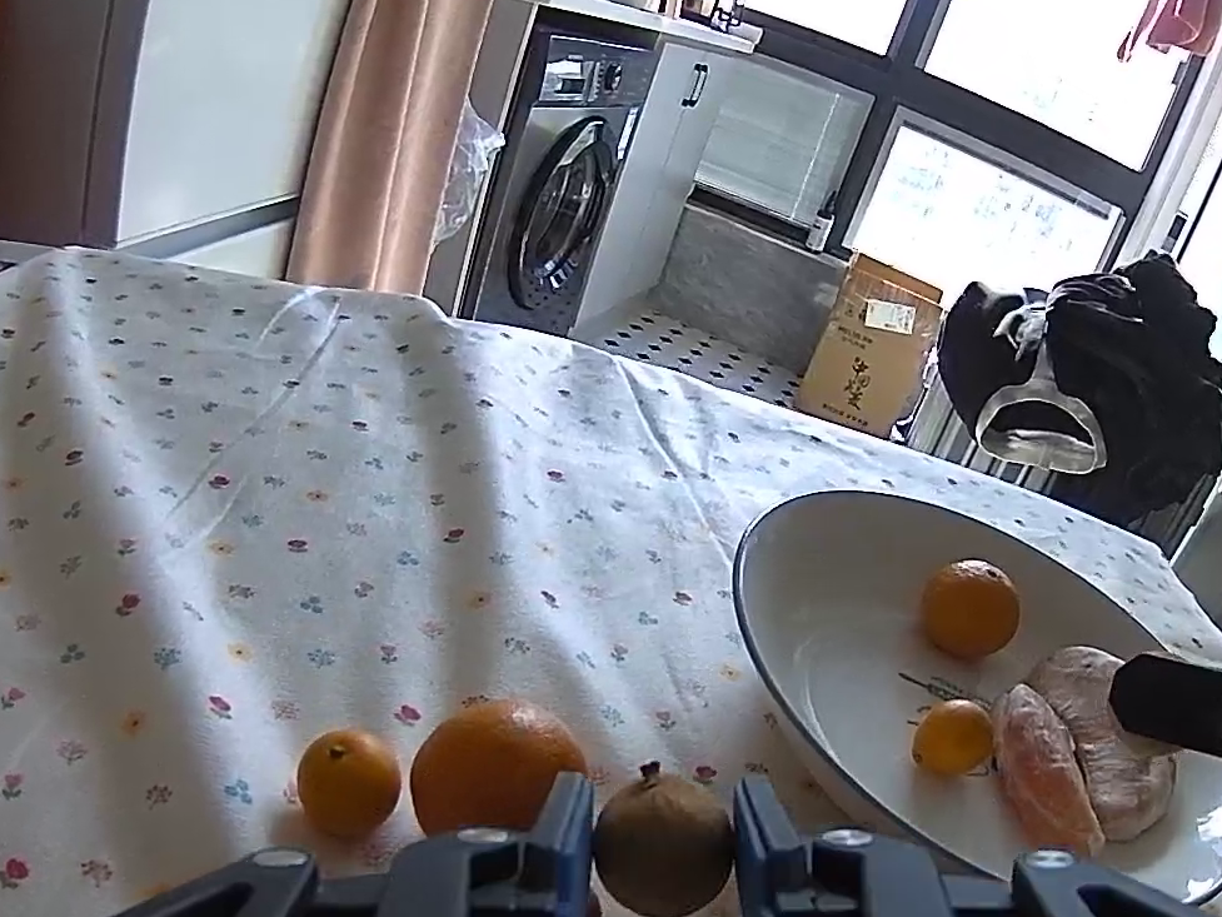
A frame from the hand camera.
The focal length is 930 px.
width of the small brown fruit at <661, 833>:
0.8 inches
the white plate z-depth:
13.5 inches
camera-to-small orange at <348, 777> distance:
7.9 inches
